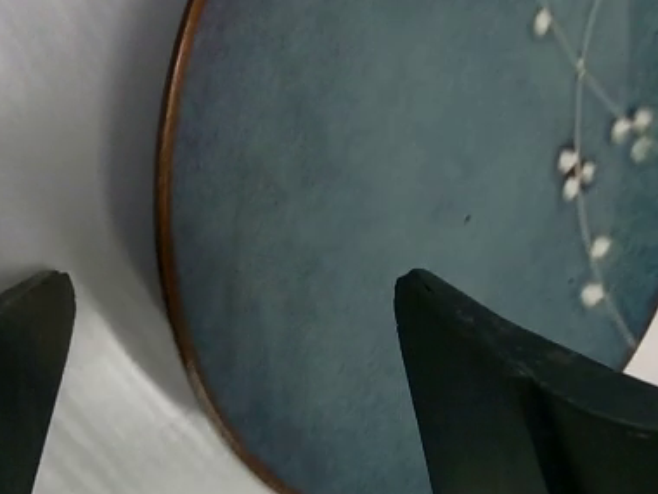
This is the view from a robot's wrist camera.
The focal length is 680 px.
You're trying to reach the teal plate at (x=444, y=61). Move left or right?
[a] left
[b] right
Answer: [b]
In the approach direction, what's the distance between the fingertips and the teal plate at (x=444, y=61)?
[a] 4.4 cm
[b] 6.8 cm
Answer: [b]
